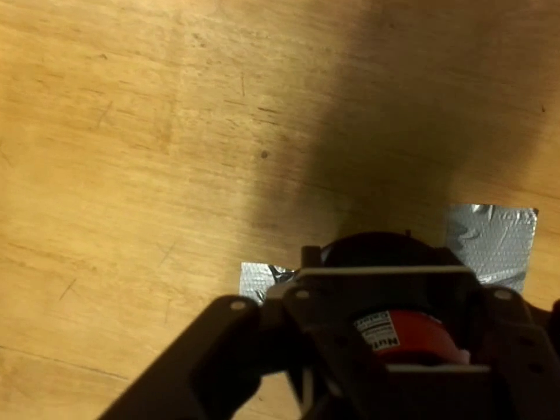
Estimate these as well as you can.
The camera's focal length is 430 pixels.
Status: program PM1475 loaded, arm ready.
Is the point at column 419, row 336 further back in the scene than the spot at column 493, row 175?
nope
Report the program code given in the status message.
PM1475
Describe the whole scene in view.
A dark gripper reaches in from the bottom over a light brown wooden surface with scratches and small dark marks. A red object with a white printed label sits between its parts, and pieces of silver tape are stuck to the surface nearby. A broad shadow falls across the wood.
Find the distance between the spot at column 73, row 257 and the camera.
25.8 cm
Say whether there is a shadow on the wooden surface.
Yes, there is.
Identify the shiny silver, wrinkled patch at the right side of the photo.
It is a piece of silver duct tape.
